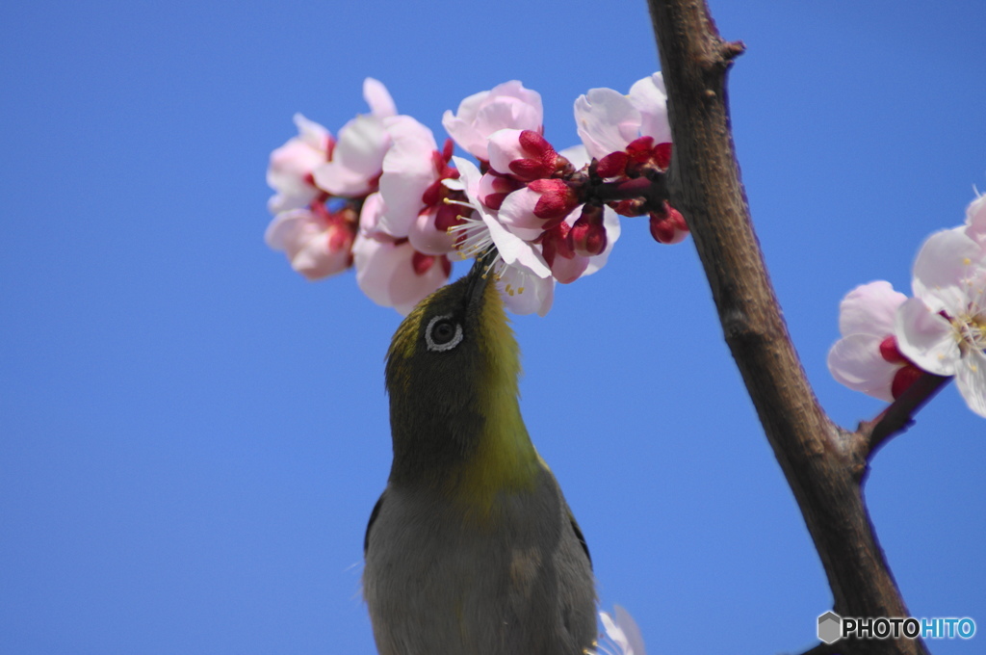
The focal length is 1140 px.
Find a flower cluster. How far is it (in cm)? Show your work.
Position in the image: (470, 200)
Endpoints: (272, 212), (665, 168)
Apparent span = sqrt((665 - 272)^2 + (212 - 168)^2) = 395 px
Physical span: about 7.2 cm
Distance = focal length * physical span / apparent span = 1140 * 7.2 / 395 = 20.8 cm
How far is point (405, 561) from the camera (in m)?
0.256
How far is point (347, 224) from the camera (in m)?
0.251
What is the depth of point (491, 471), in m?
0.254
